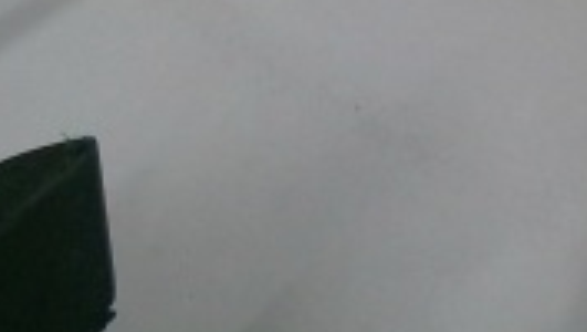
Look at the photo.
Prompt: I need to know: is the spot at (389, 41) nearer the camera than the spot at (137, 180) is?
Response: Nope

Prompt: Can you tell how far the spot at (432, 237) is from the camera? Reply in plain English.
Response: 13.8 centimetres or so.

Prompt: What's the distance between the spot at (432, 237) and the spot at (472, 253)? Reply in plain English.
Response: I'd say 0.8 centimetres.

Prompt: Is the spot at (71, 267) or the spot at (472, 253) the nearer one? Reply in plain English.
Response: The spot at (71, 267) is nearer the lens.

Prompt: what is distance of the spot at (535, 184) to the camera
Reply in plain English.
Response: Roughly 14.5 centimetres from the viewpoint.

Prompt: The spot at (402, 327): more than 25 centimetres from the lens or not?
Response: Nope

